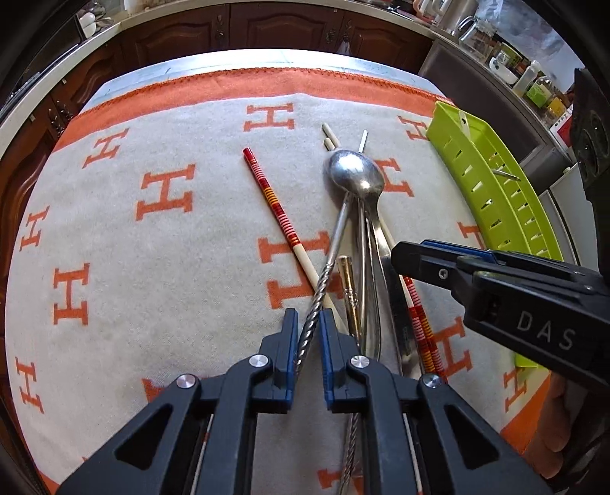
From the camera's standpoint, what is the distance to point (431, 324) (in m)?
0.139

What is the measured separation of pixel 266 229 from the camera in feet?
0.476

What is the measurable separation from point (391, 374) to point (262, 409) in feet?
0.150

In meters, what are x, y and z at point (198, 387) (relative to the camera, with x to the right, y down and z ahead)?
(-0.035, 0.043, 0.063)

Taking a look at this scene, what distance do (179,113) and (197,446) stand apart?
257mm

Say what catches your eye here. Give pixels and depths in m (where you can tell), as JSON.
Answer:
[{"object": "large metal spoon", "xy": [354, 171], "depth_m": 0.155}, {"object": "single red-banded chopstick", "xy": [275, 205], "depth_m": 0.148}, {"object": "green tray", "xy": [495, 178], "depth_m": 0.149}, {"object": "cloth", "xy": [152, 266], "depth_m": 0.124}, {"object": "twisted metal rod", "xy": [324, 281], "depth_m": 0.135}, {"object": "glass pitcher", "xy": [480, 34]}]

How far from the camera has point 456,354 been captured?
13.3 cm

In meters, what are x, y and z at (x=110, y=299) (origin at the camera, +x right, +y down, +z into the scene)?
(-0.123, 0.026, 0.110)

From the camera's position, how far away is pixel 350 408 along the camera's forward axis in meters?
0.065

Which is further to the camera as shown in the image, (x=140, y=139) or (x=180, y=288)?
(x=140, y=139)

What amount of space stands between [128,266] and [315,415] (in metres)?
0.145

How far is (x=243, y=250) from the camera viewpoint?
13.8cm

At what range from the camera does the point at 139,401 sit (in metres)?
0.093

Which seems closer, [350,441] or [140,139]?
[350,441]

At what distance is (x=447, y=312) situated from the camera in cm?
14.5

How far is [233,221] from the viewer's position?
144 mm

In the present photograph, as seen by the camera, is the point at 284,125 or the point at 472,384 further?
the point at 284,125

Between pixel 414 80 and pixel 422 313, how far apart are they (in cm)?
44.6
